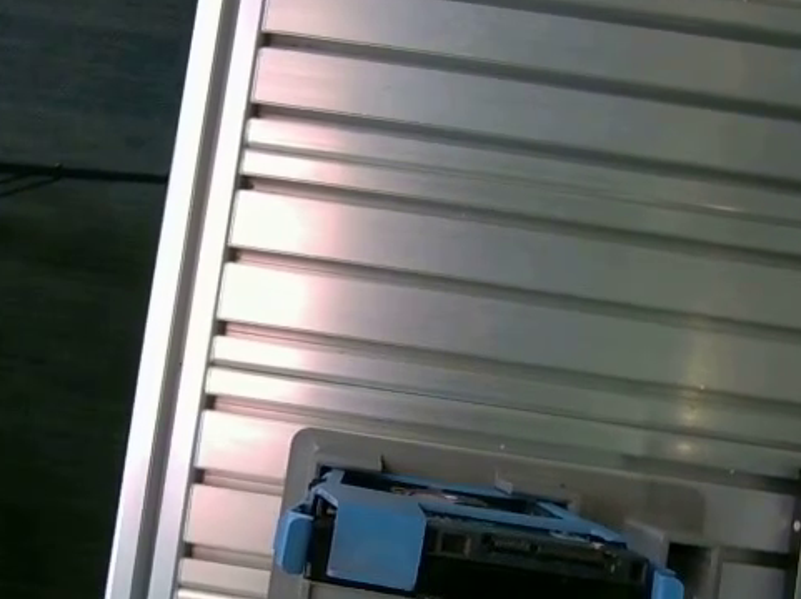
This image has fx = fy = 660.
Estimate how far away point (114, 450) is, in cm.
118.1
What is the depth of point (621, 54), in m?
0.351
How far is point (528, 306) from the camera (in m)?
0.350
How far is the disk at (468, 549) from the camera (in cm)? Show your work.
True size ≈ 11.4 cm
Endpoints: (280, 520), (681, 583)
Size in the image = √((681 − 280)² + (583 − 520)²) = 406 px
Distance = focal length × true size ÷ size in the image = 660 × 11.4 ÷ 406 = 18.5 cm
